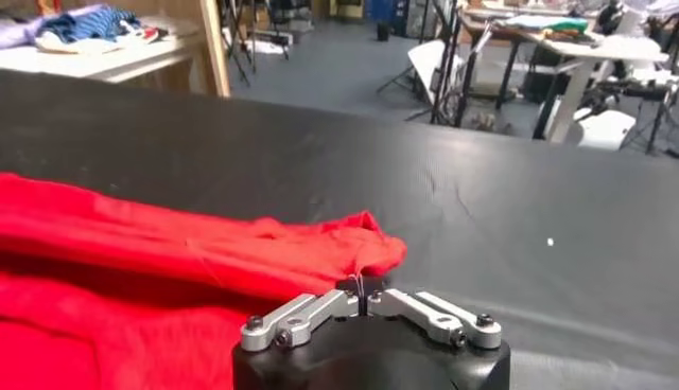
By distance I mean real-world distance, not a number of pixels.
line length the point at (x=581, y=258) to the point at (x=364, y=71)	3.88 metres
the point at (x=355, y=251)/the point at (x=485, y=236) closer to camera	the point at (x=355, y=251)
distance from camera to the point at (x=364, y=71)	3.89 metres
